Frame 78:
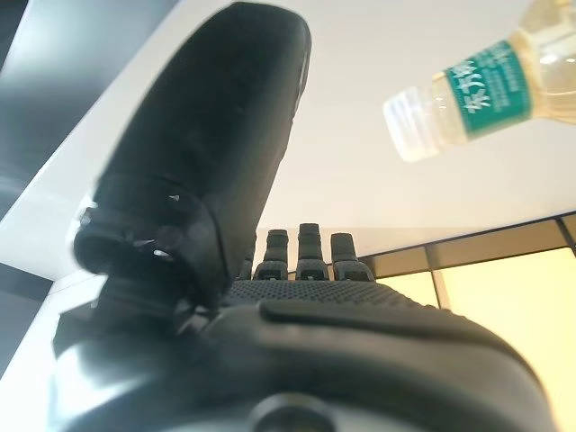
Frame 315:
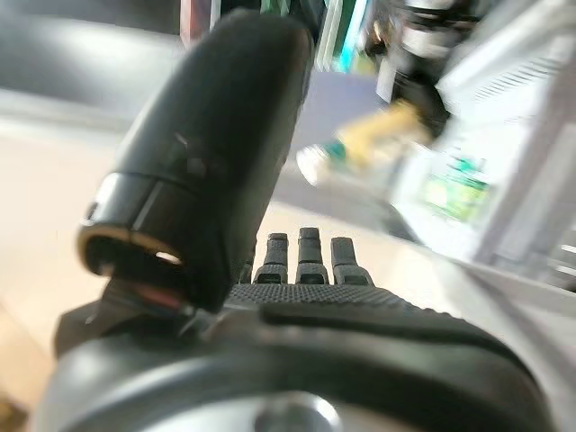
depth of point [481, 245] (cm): 37.5
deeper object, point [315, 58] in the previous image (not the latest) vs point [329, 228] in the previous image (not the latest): point [329, 228] in the previous image (not the latest)
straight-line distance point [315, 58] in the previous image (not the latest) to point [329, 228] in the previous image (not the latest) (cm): 35.3
